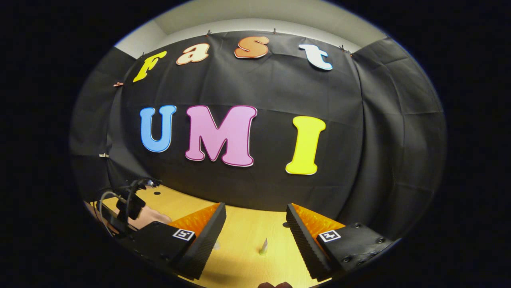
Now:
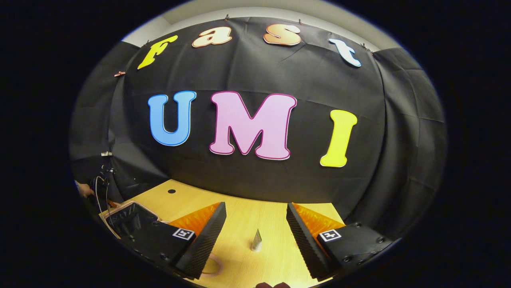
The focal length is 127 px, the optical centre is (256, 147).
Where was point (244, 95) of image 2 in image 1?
[212, 108]
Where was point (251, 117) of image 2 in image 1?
[217, 127]
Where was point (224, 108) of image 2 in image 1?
[196, 120]
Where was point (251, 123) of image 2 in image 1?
[217, 133]
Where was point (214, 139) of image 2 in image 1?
[189, 147]
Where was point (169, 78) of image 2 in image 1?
[157, 93]
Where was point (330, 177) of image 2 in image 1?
[301, 185]
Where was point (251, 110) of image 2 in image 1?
[217, 121]
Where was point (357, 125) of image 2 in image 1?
[326, 131]
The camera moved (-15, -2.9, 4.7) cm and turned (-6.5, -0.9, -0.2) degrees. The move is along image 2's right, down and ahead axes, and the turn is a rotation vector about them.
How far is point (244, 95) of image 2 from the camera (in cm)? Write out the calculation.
Same point in image 1: (212, 108)
Lens distortion: too large to triangulate
Estimated depth ≈ 48.9 cm
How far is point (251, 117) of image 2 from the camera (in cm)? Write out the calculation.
Same point in image 1: (217, 127)
Lens distortion: too large to triangulate
Estimated depth ≈ 50.8 cm
